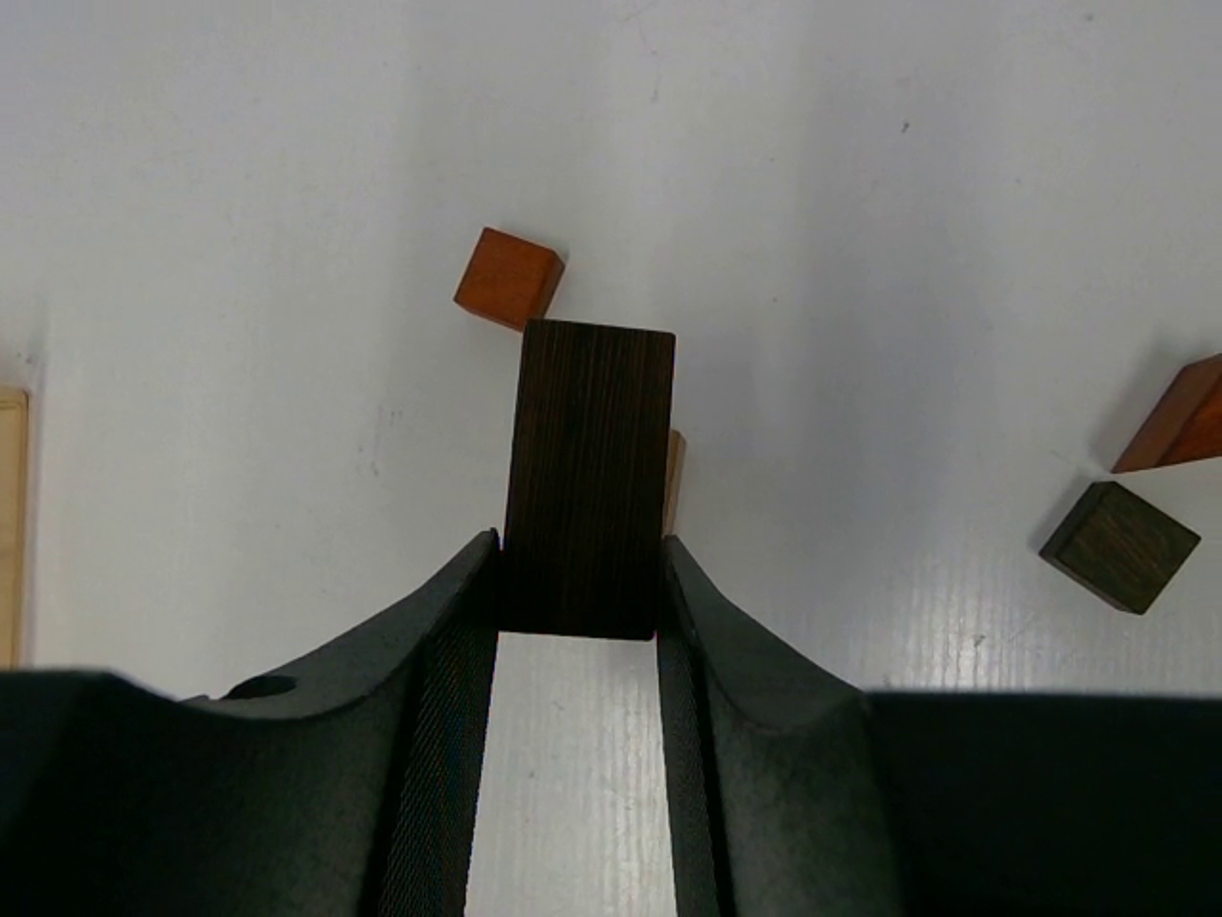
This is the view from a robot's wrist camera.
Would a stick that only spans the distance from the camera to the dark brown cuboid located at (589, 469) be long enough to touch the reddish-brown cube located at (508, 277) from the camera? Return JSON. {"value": "no"}
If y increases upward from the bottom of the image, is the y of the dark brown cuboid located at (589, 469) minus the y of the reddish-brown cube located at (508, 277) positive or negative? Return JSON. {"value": "negative"}
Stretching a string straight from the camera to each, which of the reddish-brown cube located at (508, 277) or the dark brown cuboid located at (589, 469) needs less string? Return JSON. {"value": "the dark brown cuboid"}
